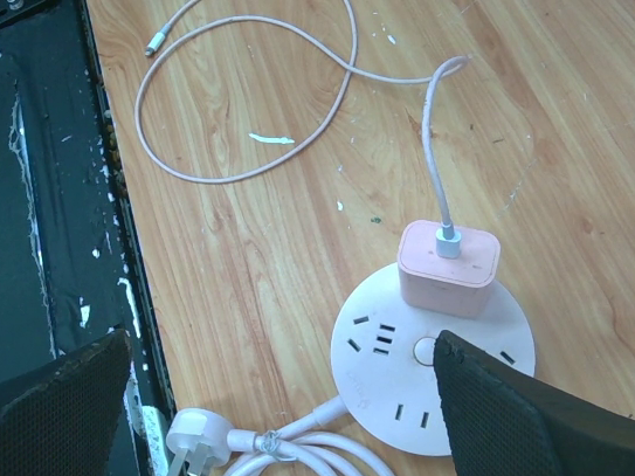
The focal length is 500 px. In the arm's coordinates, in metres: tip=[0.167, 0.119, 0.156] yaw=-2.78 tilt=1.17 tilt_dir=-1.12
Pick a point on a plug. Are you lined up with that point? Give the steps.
Plug: at (448, 281)
Where the gripper would land if lowered vertically: (336, 382)
Gap right in the image: about 0.056 m
Gap up in the image: about 0.038 m
Image right, in the arm's axes = (cos(yaw), sin(yaw)) = (cos(-2.78), sin(-2.78)) = (-0.935, -0.354)
Image up, in the arm's axes = (-sin(yaw), cos(yaw)) = (0.354, -0.935)
Move = gap right * image right + gap up * image up = 0.056 * (-0.935, -0.354) + 0.038 * (0.354, -0.935) = (-0.039, -0.055) m
Target = tip + move = (0.167, 0.119) + (-0.039, -0.055) = (0.128, 0.064) m
Distance to move = sqrt((-0.039)^2 + (-0.055)^2) = 0.067 m
Lined up (within 0.02 m)? 0.067 >= 0.02, so no
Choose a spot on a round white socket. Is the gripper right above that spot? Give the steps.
Round white socket: at (386, 332)
Where the gripper would land if lowered vertically: (336, 382)
Gap right in the image: about 0.027 m
Gap up in the image: about 0.024 m
Image right, in the arm's axes = (cos(yaw), sin(yaw)) = (cos(-2.78), sin(-2.78)) = (-0.935, -0.354)
Image up, in the arm's axes = (-sin(yaw), cos(yaw)) = (0.354, -0.935)
Move = gap right * image right + gap up * image up = 0.027 * (-0.935, -0.354) + 0.024 * (0.354, -0.935) = (-0.017, -0.032) m
Target = tip + move = (0.167, 0.119) + (-0.017, -0.032) = (0.150, 0.087) m
Distance to move = sqrt((-0.017)^2 + (-0.032)^2) = 0.036 m
Lined up (within 0.02 m)? 0.036 >= 0.02, so no
